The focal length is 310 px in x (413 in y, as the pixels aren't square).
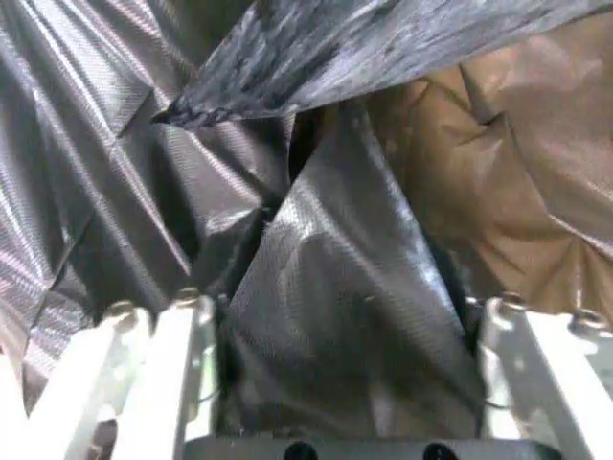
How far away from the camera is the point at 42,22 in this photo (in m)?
0.14

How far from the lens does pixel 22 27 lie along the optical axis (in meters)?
0.14

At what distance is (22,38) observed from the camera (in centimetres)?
13.8
